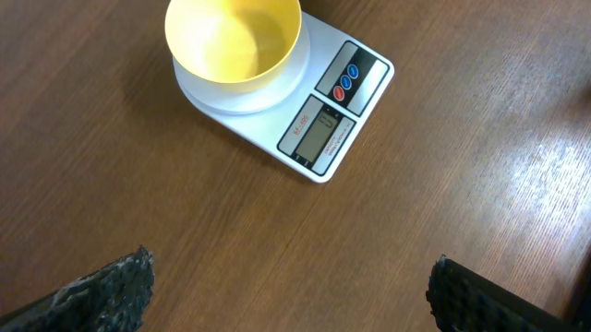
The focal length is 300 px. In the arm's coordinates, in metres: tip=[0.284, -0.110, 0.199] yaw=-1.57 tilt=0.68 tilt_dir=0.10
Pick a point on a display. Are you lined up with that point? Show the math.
Display: pixel (325, 124)
Going straight down, the gripper lands at: (310, 245)
Error right in the image ≈ 0.015 m
Error up in the image ≈ 0.121 m
Image right, in the arm's axes = (cos(yaw), sin(yaw)) = (cos(-1.57), sin(-1.57)) = (0.001, -1.000)
Image up, in the arm's axes = (-sin(yaw), cos(yaw)) = (1.000, 0.001)
Move = error right × image right + error up × image up = 0.015 × (0.001, -1.000) + 0.121 × (1.000, 0.001) = (0.121, -0.015) m
Goal = tip + move = (0.284, -0.110) + (0.121, -0.015) = (0.405, -0.125) m
Length of the move = √(0.121² + (-0.015)²) = 0.122 m
Lined up (within 0.02 m)? 0.122 ≥ 0.02, so no
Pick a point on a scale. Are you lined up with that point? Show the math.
Scale: pixel (300, 118)
Going straight down, the gripper lands at: (310, 245)
Error right in the image ≈ -0.010 m
Error up in the image ≈ 0.125 m
Image right, in the arm's axes = (cos(yaw), sin(yaw)) = (cos(-1.57), sin(-1.57)) = (0.001, -1.000)
Image up, in the arm's axes = (-sin(yaw), cos(yaw)) = (1.000, 0.001)
Move = error right × image right + error up × image up = -0.010 × (0.001, -1.000) + 0.125 × (1.000, 0.001) = (0.125, 0.010) m
Goal = tip + move = (0.284, -0.110) + (0.125, 0.010) = (0.409, -0.100) m
Length of the move = √(0.125² + 0.010²) = 0.125 m
Lined up (within 0.02 m)? 0.125 ≥ 0.02, so no
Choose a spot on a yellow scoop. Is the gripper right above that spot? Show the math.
Yellow scoop: pixel (231, 36)
Going straight down, the gripper lands at: (310, 245)
Error right in the image ≈ -0.079 m
Error up in the image ≈ 0.206 m
Image right, in the arm's axes = (cos(yaw), sin(yaw)) = (cos(-1.57), sin(-1.57)) = (0.001, -1.000)
Image up, in the arm's axes = (-sin(yaw), cos(yaw)) = (1.000, 0.001)
Move = error right × image right + error up × image up = -0.079 × (0.001, -1.000) + 0.206 × (1.000, 0.001) = (0.206, 0.079) m
Goal = tip + move = (0.284, -0.110) + (0.206, 0.079) = (0.490, -0.031) m
Length of the move = √(0.206² + 0.079²) = 0.221 m
Lined up (within 0.02 m)? 0.221 ≥ 0.02, so no
